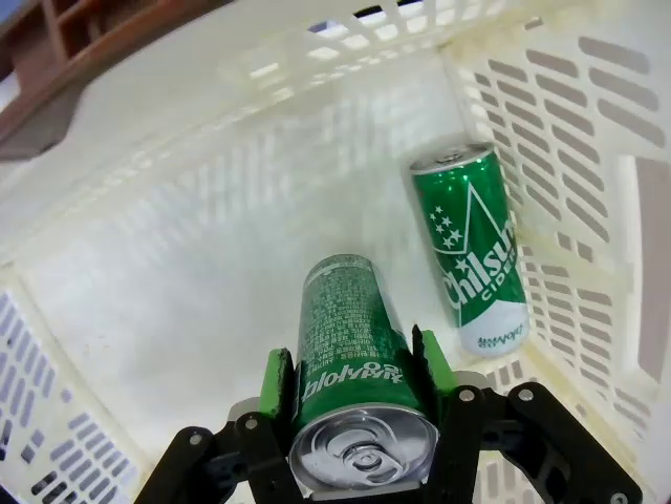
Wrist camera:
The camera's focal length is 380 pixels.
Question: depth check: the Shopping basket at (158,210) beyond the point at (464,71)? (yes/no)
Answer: Yes.

